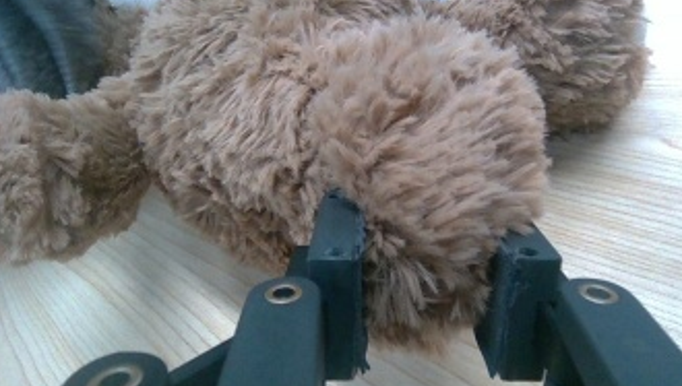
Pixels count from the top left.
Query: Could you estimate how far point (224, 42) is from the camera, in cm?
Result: 14.0 centimeters
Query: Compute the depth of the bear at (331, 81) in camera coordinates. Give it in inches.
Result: 3.9 inches
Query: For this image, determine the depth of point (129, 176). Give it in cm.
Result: 18.0 centimeters
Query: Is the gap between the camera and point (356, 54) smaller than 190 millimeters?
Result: yes
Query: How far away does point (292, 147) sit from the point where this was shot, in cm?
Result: 10.1 centimeters
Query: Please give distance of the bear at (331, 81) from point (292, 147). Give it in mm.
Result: 17 millimeters
